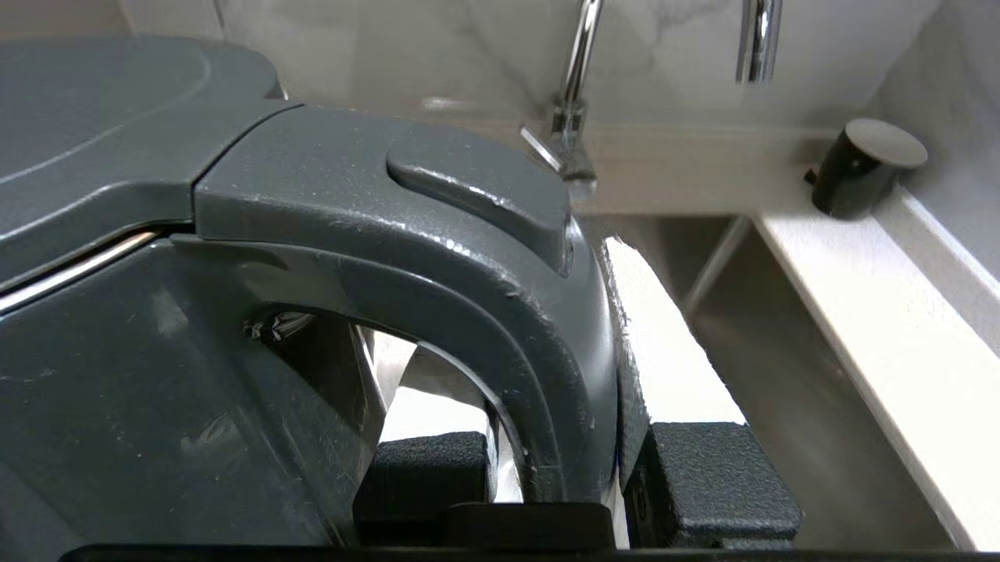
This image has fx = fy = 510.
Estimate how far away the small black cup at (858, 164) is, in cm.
59.3
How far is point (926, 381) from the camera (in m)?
0.487
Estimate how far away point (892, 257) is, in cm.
59.8
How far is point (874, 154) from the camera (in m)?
0.564
